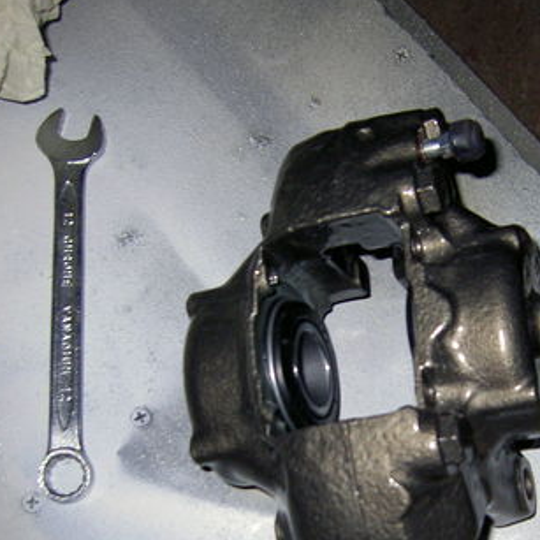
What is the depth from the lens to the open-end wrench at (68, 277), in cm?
44.1
